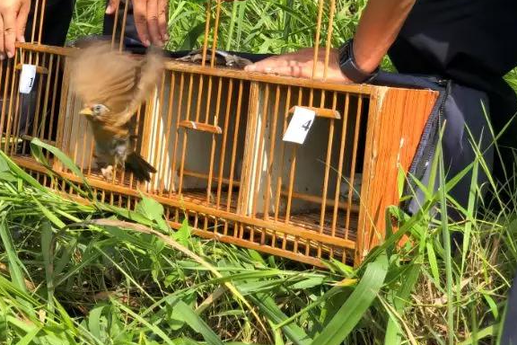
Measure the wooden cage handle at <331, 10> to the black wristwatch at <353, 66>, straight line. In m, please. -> 0.21 m
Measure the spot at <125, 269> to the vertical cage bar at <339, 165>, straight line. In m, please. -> 0.46 m
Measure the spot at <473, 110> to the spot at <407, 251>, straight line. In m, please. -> 0.31 m
